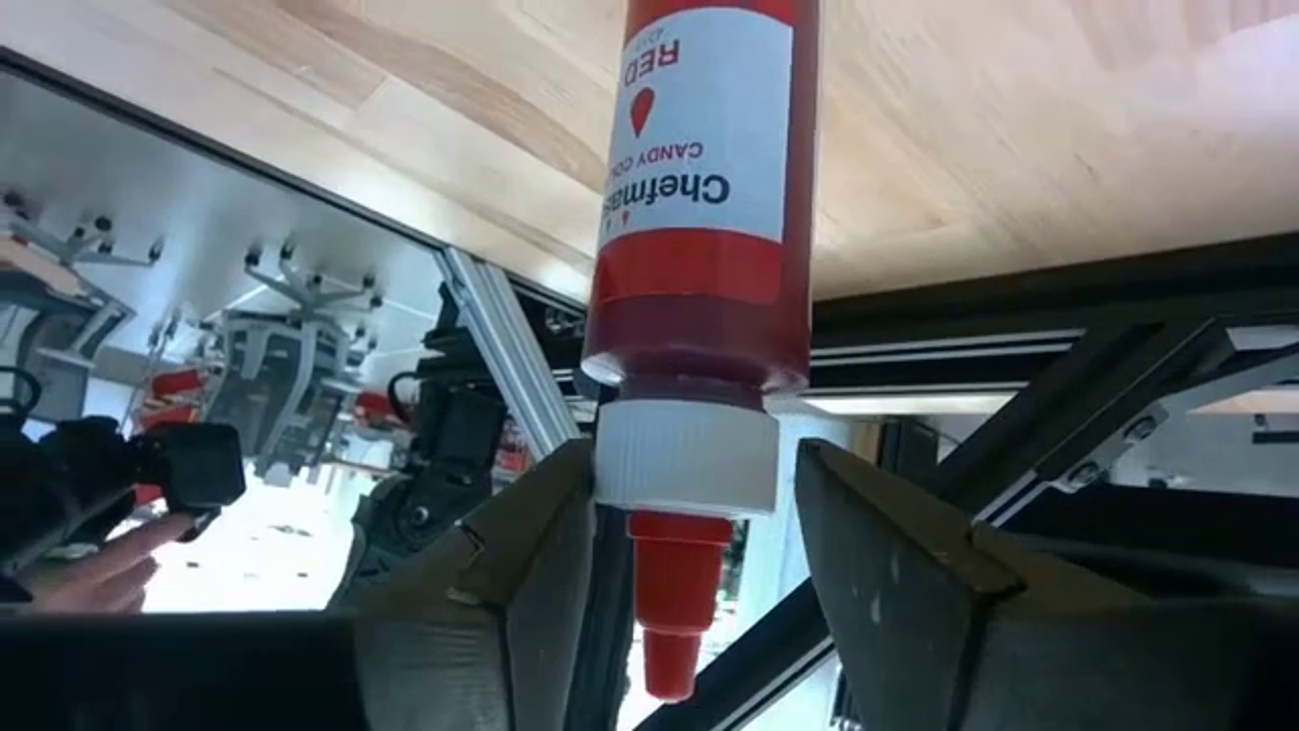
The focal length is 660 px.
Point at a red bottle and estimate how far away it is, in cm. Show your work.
Position in the image: (697, 327)
Endpoints: (588, 345), (809, 352)
Size in pixels = sqrt((809 - 588)**2 + (352 - 345)**2) = 221 px
True size ~ 3.4 cm
Distance from the camera = focal length * true size / size in pixels = 660 * 3.4 / 221 = 10.2 cm
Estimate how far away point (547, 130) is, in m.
0.183
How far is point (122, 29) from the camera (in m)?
0.173
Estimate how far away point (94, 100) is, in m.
0.215
